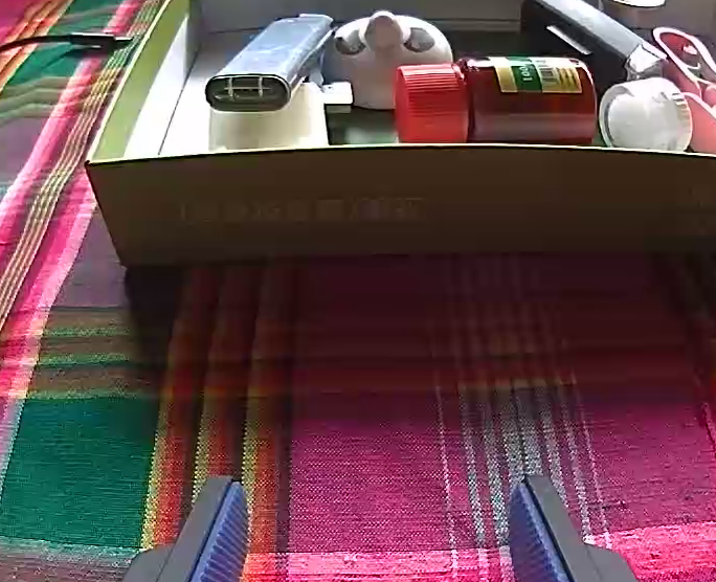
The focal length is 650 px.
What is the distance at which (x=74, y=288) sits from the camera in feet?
0.55

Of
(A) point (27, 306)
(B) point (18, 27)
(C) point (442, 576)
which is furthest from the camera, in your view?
(B) point (18, 27)

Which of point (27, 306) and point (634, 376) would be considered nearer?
point (634, 376)

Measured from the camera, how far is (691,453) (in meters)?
0.13

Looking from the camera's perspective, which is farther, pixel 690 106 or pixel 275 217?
pixel 690 106

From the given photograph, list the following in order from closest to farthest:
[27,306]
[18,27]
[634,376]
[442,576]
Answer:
1. [442,576]
2. [634,376]
3. [27,306]
4. [18,27]

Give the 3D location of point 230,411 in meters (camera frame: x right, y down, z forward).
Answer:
(-0.029, 0.027, 0.141)

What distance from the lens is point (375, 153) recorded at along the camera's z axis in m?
0.14

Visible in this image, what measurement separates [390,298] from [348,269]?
0.049 ft

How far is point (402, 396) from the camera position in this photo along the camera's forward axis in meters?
0.14

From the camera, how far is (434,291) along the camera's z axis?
16.3 centimetres

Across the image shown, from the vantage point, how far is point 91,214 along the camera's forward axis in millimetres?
189

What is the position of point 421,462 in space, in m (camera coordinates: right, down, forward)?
(0.013, 0.036, 0.132)

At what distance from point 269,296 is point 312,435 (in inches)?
1.65

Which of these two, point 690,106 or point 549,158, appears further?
point 690,106

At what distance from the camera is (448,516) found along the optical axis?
0.12 meters

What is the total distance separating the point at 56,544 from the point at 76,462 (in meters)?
0.02

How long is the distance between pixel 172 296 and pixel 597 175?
0.11 metres

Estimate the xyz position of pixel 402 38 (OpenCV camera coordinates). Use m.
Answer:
(0.015, -0.088, 0.211)

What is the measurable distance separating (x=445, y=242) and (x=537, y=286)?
2.7cm

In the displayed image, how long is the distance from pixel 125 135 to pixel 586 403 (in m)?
0.14

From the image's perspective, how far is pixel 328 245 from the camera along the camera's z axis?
16.6 cm

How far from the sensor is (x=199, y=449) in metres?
0.14
